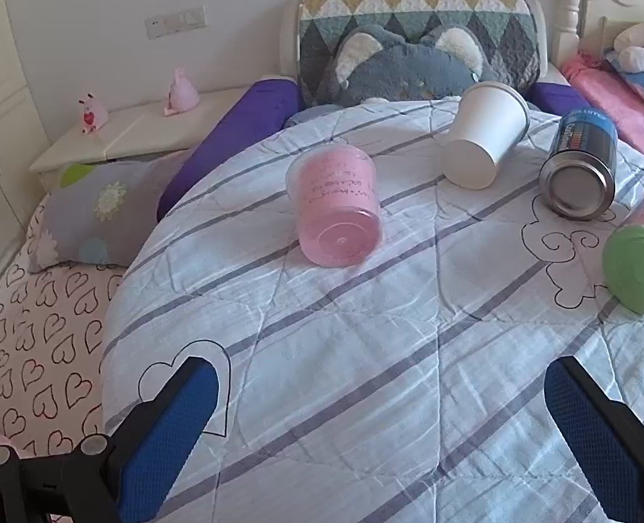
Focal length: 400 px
Operator: I'd like the distance from the camera to the striped quilted round table located at (x=387, y=401). (Unit: m)
Robot: 0.197 m
Operator: Point (x=472, y=217) is how far from the camera (m)?
Robot: 0.293 m
Operator: Can you estimate how far point (x=404, y=221) is from the white tapered paper cup located at (x=484, y=135) (m)?
Robot: 0.098 m
Operator: What distance is point (x=169, y=311) from the camera at (m)?
Robot: 0.262 m
Operator: How much farther than point (x=230, y=355) is point (x=250, y=16) from the camera (m)?
Robot: 0.870 m
Operator: How far away does the white tapered paper cup located at (x=484, y=135) sit from the point where this was shot (m)?
Robot: 0.289 m
Operator: Find out if point (x=72, y=102) is farther than 3 m from the camera
Robot: No
